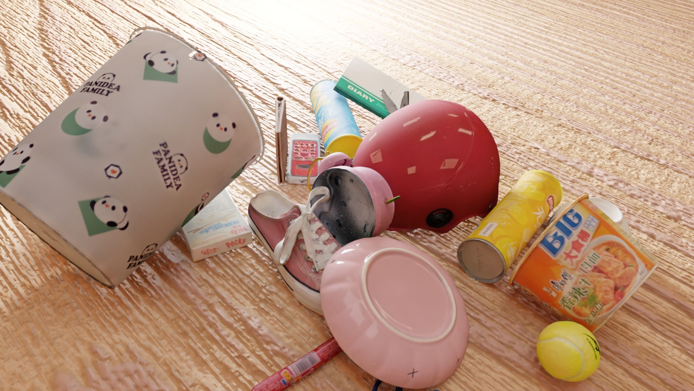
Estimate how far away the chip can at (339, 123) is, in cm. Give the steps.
Opposite edges: (330, 79), (350, 158)
True size across the line of sight ≈ 14.7 cm
Apparent size = √((350 − 330)² + (158 − 79)²) = 81 px
Focal length ≈ 500 px
Depth = focal length × true size ÷ apparent size = 500 × 14.7 ÷ 81 = 90.7 cm
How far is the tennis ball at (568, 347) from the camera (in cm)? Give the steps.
Opposite edges: (536, 351), (600, 351)
True size across the line of sight ≈ 7.1 cm
Apparent size = 600 − 536 = 64 px
Depth = focal length × true size ÷ apparent size = 500 × 7.1 ÷ 64 = 55.5 cm
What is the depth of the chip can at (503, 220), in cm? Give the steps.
Opposite edges: (548, 172), (469, 276)
True size across the line of sight ≈ 18.8 cm
Apparent size = √((548 − 469)² + (276 − 172)²) = 131 px
Depth = focal length × true size ÷ apparent size = 500 × 18.8 ÷ 131 = 71.8 cm
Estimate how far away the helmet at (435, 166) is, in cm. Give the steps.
Opposite edges: (353, 165), (499, 165)
True size across the line of sight ≈ 22.0 cm
Apparent size = 499 − 353 = 146 px
Depth = focal length × true size ÷ apparent size = 500 × 22.0 ÷ 146 = 75.3 cm
